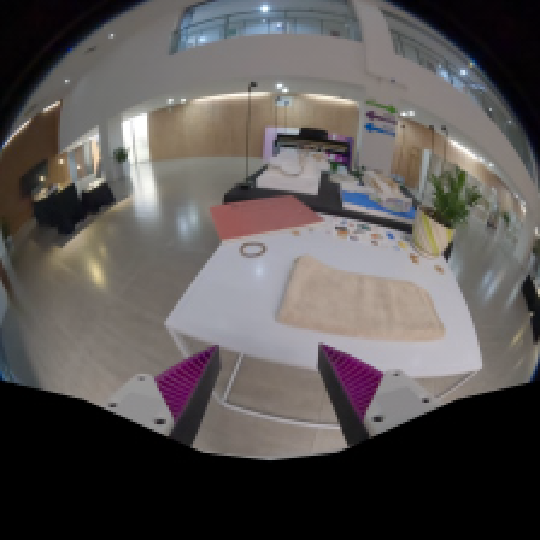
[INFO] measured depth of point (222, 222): 695 mm
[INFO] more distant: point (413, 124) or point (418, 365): Point (413, 124)
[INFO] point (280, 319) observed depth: 403 mm
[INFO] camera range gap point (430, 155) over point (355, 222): 2929 mm
